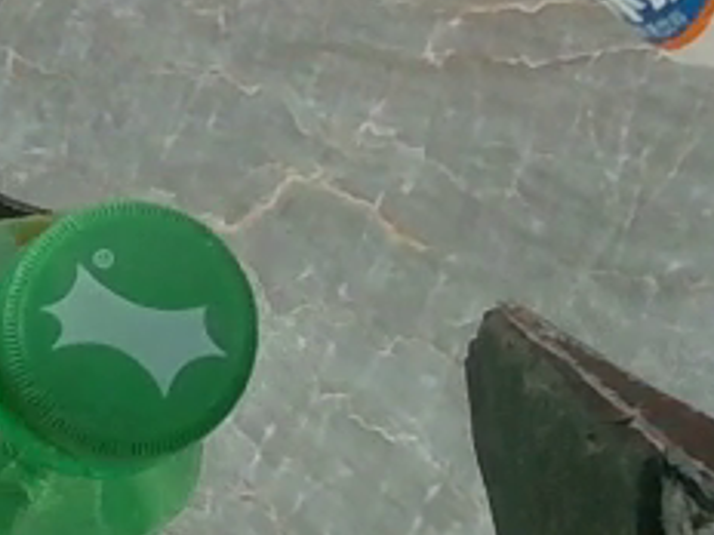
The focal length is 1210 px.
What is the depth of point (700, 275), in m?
0.367
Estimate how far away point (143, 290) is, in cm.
14.1
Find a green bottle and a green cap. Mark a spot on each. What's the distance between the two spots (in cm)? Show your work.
Green bottle: at (60, 355), depth ~ 13.7 cm
Green cap: at (121, 315), depth ~ 13.9 cm
Gap across the image ~ 0.8 cm
Depth gap = 13.9 - 13.7 = 0.2 cm
Straight-line distance = sqrt(gap across the image**2 + depth gap**2) = sqrt(0.8**2 + 0.2**2) = 0.8 cm
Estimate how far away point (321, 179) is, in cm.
48.6
